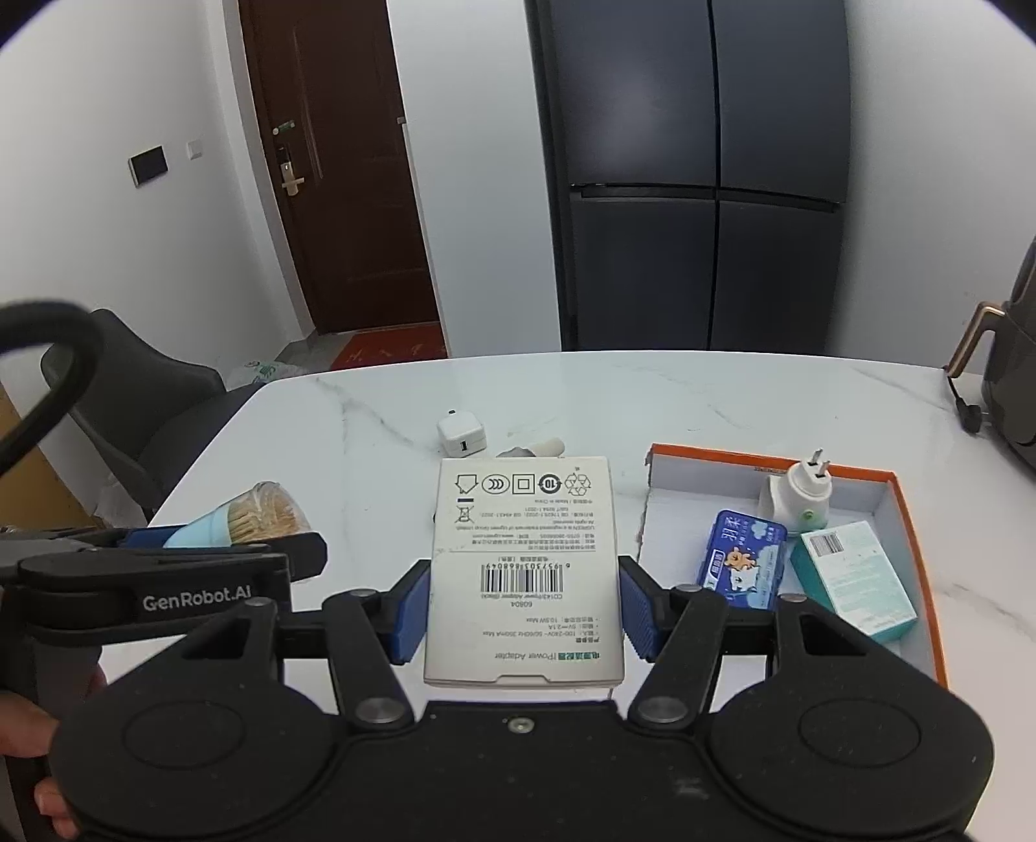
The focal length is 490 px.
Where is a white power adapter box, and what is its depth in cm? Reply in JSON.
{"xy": [523, 603], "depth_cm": 12.5}
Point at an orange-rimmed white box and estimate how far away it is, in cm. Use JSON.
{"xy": [692, 484], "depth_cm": 40.1}
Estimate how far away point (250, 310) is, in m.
2.014
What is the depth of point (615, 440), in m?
0.476
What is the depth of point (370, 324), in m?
2.423
